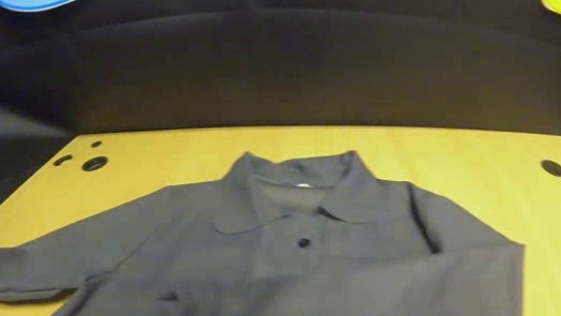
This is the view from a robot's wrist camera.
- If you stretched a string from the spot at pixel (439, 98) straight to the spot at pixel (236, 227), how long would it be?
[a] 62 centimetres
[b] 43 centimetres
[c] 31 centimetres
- b
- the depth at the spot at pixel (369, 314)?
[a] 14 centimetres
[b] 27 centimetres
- b
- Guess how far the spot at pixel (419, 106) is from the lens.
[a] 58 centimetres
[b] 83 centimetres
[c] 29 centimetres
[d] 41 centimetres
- a
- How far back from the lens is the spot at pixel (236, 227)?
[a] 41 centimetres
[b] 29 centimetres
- a
